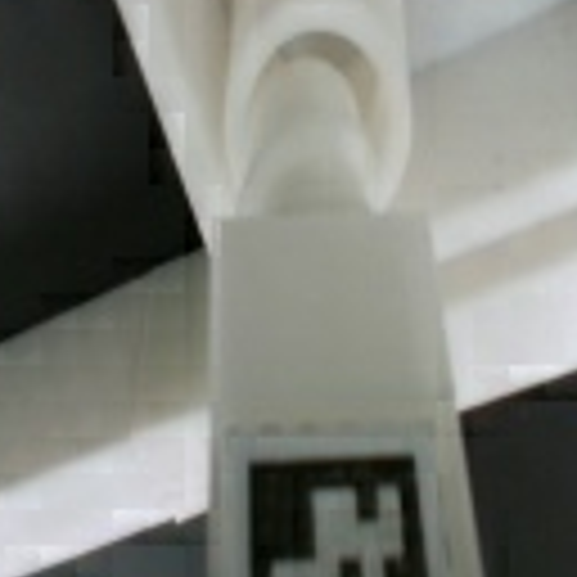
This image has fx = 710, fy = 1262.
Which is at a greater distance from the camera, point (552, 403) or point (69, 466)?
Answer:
point (552, 403)
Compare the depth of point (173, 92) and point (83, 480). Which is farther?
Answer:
point (83, 480)
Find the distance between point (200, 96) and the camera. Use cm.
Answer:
11.7
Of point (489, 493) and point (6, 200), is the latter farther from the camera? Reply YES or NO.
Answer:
NO.
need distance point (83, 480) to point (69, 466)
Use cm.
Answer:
0.4
